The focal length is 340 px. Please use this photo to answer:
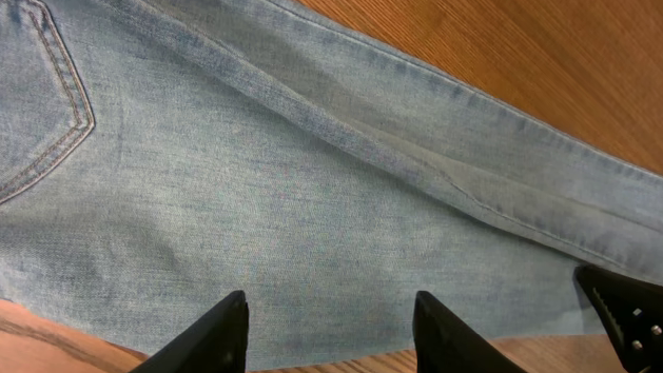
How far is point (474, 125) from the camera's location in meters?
0.267

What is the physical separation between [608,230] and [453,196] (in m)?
0.180

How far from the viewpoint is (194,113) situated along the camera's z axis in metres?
0.214

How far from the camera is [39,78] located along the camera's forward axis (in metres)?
0.191

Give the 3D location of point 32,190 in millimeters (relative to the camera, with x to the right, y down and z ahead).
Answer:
(-173, 2, 196)

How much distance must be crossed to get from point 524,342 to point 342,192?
228 millimetres

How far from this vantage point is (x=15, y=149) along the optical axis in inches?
7.56

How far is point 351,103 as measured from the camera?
23.9 centimetres

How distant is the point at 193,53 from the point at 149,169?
76 millimetres

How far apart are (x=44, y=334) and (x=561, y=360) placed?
0.420 meters

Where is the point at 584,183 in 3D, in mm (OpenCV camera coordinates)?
(229, -2, 305)

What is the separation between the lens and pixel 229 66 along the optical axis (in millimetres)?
216

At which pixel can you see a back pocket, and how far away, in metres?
[39, 113], 0.193 metres

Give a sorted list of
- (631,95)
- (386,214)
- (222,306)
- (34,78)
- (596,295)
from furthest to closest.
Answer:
(631,95), (596,295), (386,214), (34,78), (222,306)

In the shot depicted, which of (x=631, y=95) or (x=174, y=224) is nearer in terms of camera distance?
(x=174, y=224)

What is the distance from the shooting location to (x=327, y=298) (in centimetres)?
25.2

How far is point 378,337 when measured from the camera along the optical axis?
10.53 inches

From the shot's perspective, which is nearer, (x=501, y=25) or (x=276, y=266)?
(x=276, y=266)
